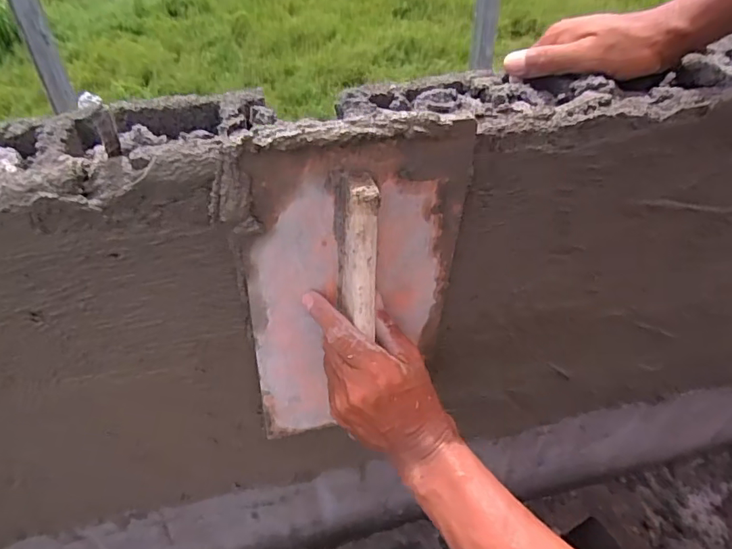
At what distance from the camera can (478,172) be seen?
1.275ft

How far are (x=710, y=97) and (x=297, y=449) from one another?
50.7 cm

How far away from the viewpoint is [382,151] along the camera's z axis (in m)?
0.344

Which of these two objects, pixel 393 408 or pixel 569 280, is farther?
pixel 569 280

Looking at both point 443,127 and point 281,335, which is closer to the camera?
point 443,127

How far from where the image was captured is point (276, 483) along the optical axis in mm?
612

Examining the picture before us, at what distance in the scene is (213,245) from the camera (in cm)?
37.2

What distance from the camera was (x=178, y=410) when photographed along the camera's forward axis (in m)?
0.492

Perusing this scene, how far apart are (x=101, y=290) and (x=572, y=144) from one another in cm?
36.8

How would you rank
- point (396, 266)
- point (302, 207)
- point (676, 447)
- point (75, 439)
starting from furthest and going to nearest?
point (676, 447) > point (75, 439) > point (396, 266) > point (302, 207)

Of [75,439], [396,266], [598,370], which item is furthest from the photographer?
[598,370]

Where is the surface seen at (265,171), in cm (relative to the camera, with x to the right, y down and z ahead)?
(-6.5, -6.6, 33.0)

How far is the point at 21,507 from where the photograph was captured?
53.6 centimetres

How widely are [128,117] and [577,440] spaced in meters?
0.680

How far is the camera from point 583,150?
0.397 meters

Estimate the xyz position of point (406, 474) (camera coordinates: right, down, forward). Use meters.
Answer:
(0.032, 0.160, 0.412)

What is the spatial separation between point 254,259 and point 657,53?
345 mm

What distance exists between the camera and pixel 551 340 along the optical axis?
1.804 ft

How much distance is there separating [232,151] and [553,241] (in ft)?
0.951

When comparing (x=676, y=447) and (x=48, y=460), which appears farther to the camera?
(x=676, y=447)

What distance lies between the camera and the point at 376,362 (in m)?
0.380

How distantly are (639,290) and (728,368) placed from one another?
267 millimetres

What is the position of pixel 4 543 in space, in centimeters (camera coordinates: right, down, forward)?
(-41.3, 30.6, 57.2)
